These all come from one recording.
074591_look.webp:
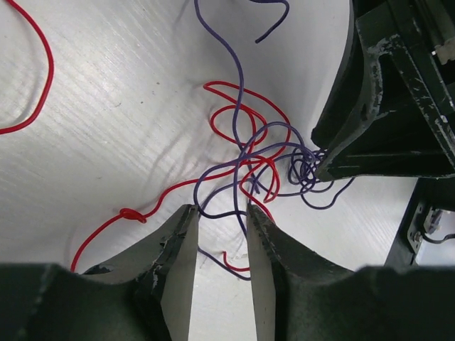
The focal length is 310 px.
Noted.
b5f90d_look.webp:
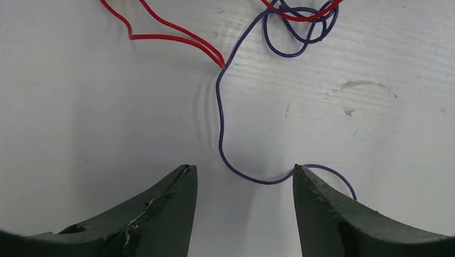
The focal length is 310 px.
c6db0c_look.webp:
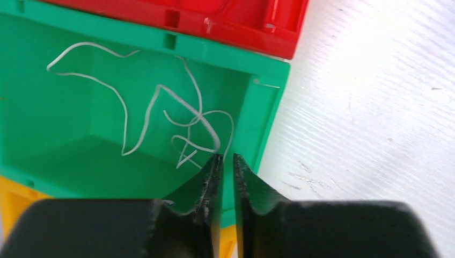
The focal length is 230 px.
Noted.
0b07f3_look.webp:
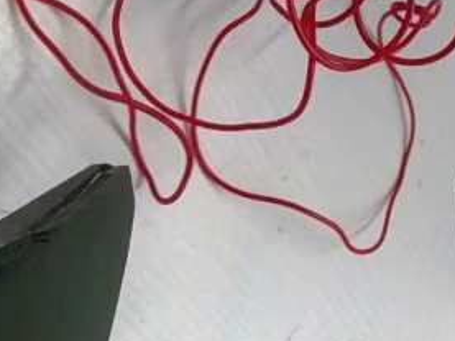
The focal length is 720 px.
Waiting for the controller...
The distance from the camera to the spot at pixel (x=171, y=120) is 0.211 metres.
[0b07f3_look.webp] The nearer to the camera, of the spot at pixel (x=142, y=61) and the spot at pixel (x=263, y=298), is the spot at pixel (x=142, y=61).
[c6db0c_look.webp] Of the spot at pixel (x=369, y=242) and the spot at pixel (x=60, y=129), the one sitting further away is the spot at pixel (x=60, y=129).
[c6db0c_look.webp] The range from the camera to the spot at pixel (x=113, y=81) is 0.204 metres.
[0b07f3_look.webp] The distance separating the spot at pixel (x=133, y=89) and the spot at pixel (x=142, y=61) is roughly 0.008 metres.
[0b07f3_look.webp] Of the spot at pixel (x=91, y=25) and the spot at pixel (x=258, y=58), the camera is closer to the spot at pixel (x=91, y=25).
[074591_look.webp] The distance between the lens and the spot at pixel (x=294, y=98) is 0.237 metres.
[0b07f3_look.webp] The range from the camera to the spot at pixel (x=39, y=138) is 0.187 metres.
